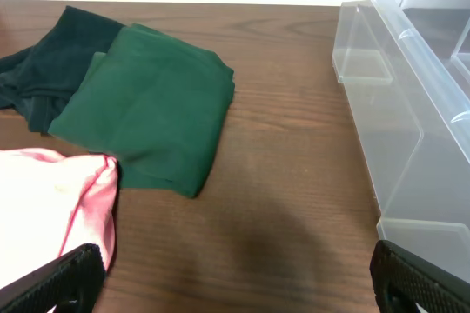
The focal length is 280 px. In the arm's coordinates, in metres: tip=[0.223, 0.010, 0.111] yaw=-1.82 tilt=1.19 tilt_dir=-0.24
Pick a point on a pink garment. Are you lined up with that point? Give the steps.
Pink garment: pixel (31, 196)
Where the gripper would land, going straight down: below the picture
Error right in the picture ~ -0.141 m
Error up in the picture ~ 0.073 m
Picture right, in the arm's axes = (cos(yaw), sin(yaw)) = (cos(-1.82), sin(-1.82)) = (-0.247, -0.969)
Picture up, in the arm's axes = (-sin(yaw), cos(yaw)) = (0.969, -0.247)
Move = error right * picture right + error up * picture up = -0.141 * (-0.247, -0.969) + 0.073 * (0.969, -0.247) = (0.106, 0.119) m
Target = tip + move = (0.223, 0.010) + (0.106, 0.119) = (0.329, 0.129) m
Distance to move = sqrt(0.106**2 + 0.119**2) = 0.159 m
Lined up (within 0.02 m)? 0.159 >= 0.02, so no
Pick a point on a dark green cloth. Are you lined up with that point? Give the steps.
Dark green cloth: pixel (144, 114)
Where the gripper would land, going straight down: below the picture
Error right in the picture ~ -0.073 m
Error up in the picture ~ 0.146 m
Picture right, in the arm's axes = (cos(yaw), sin(yaw)) = (cos(-1.82), sin(-1.82)) = (-0.247, -0.969)
Picture up, in the arm's axes = (-sin(yaw), cos(yaw)) = (0.969, -0.247)
Move = error right * picture right + error up * picture up = -0.073 * (-0.247, -0.969) + 0.146 * (0.969, -0.247) = (0.160, 0.035) m
Target = tip + move = (0.223, 0.010) + (0.160, 0.035) = (0.383, 0.045) m
Distance to move = sqrt(0.160**2 + 0.035**2) = 0.164 m
Lined up (within 0.02 m)? 0.164 >= 0.02, so no
